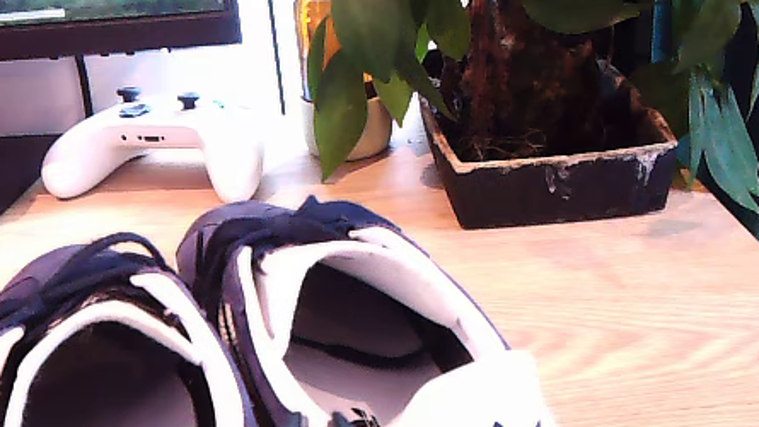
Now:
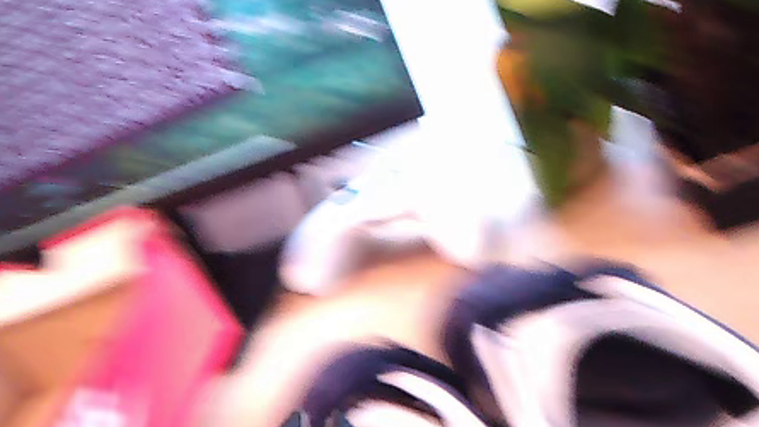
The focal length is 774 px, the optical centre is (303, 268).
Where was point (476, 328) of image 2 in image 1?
[237, 249]
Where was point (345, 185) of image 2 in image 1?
[135, 96]
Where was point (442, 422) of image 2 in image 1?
[181, 329]
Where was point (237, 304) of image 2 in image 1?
out of view
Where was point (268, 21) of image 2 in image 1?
out of view
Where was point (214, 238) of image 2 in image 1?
out of view
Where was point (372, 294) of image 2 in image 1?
[137, 214]
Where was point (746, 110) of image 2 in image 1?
[515, 127]
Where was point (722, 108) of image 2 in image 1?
[496, 119]
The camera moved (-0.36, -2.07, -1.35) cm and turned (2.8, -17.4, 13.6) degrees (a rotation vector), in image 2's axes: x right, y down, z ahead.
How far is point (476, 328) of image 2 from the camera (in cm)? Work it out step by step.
Match in image 1: (237, 249)
Lens distortion: small
Without the rotation = (237, 249) rotated by (-2.8, 17.4, -13.6) degrees = (475, 275)
Shift in y = 275 - 328 = -53 px
Pixels from centre = 275 - 268 = 7 px
Depth = (focal length · move down - pixels from centre · move ahead) / shift = (774 · (-2.07) - 7 · (-1.35)) / (-53) = (-1602.18 - (-9.45)) / (-53) = -1592.73 / (-53) = 30.1 cm
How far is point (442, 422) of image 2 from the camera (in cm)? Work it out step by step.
Match in image 1: (181, 329)
Lens distortion: small
Without the rotation = (181, 329) rotated by (-2.8, 17.4, -13.6) degrees = (438, 366)
Shift in y = 366 - 422 = -56 px
Pixels from centre = 366 - 268 = 98 px
Depth = (focal length · move down - pixels from centre · move ahead) / shift = (774 · (-2.07) - 98 · (-1.35)) / (-56) = (-1602.18 - (-132.3)) / (-56) = -1469.88 / (-56) = 26.2 cm
